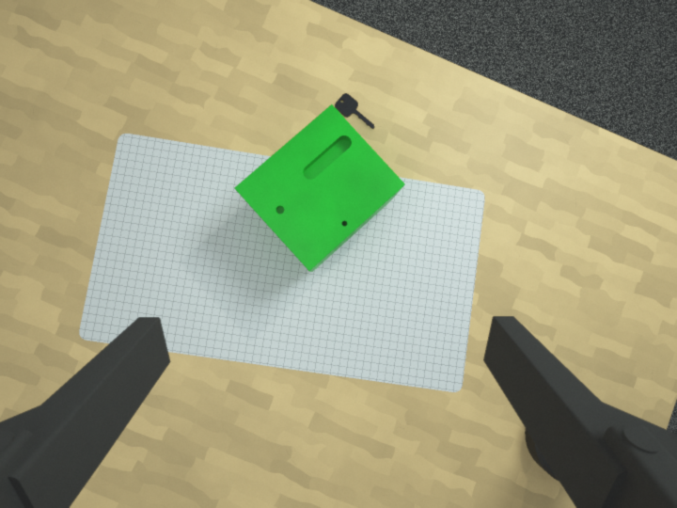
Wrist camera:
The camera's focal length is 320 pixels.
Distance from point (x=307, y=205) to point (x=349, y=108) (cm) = 15.4
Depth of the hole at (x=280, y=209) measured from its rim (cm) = 0.6
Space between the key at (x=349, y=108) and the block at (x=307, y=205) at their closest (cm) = 3.0
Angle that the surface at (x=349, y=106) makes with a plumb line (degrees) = 90
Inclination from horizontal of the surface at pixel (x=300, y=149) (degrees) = 0
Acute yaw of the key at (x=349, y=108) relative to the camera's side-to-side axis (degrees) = 40
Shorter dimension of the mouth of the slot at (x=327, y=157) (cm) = 1.4
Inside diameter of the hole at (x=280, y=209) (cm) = 0.8
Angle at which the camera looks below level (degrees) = 86
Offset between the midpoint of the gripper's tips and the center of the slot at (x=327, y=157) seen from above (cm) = 12.7
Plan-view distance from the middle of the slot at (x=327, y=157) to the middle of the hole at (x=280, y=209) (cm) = 6.6
